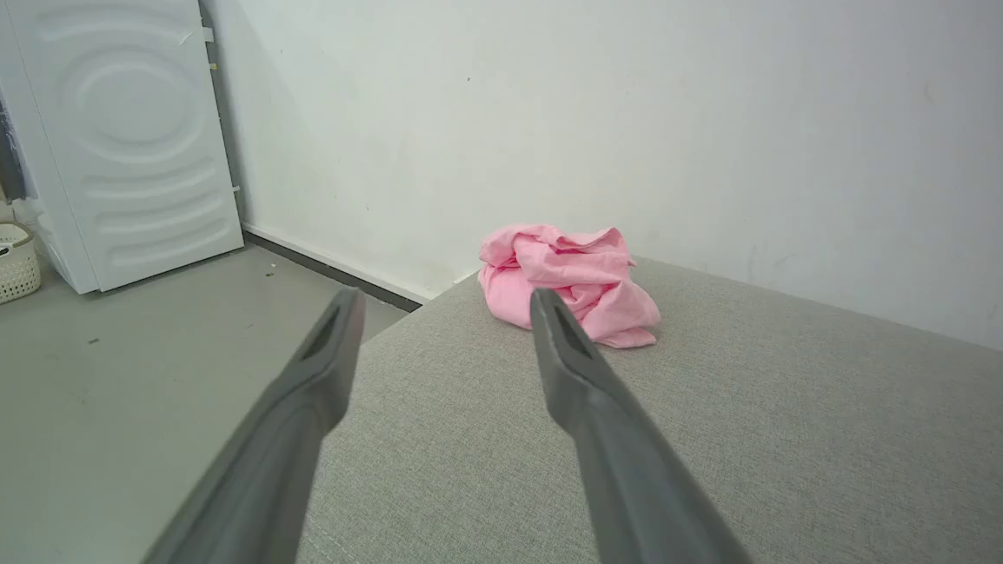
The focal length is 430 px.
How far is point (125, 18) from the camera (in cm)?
104.9
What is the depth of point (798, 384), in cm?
31.5
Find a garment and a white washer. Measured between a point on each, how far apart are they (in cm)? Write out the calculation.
Garment: pixel (536, 256), depth ≈ 37.1 cm
White washer: pixel (72, 32), depth ≈ 97.4 cm
Offset in the image plane ≈ 110.9 cm
Depth offset = 97.4 - 37.1 = 60.3 cm
Total distance = sqrt(offset in the image plane^2 + depth offset^2) = sqrt(110.9^2 + 60.3^2) = 126.2 cm
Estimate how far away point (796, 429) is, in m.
0.277
